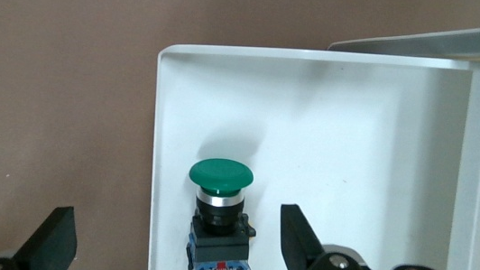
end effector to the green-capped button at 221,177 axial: 6.2 centimeters
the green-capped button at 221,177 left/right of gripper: right
